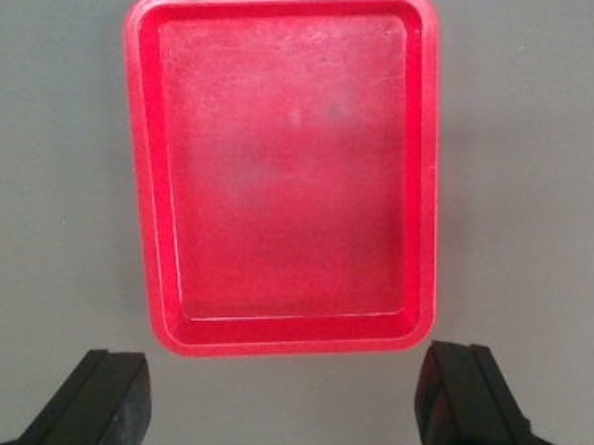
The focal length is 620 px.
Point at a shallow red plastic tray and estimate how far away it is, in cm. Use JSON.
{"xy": [283, 106], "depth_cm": 55.7}
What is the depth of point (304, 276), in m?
0.591
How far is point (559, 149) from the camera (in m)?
0.570
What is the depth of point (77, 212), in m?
0.576
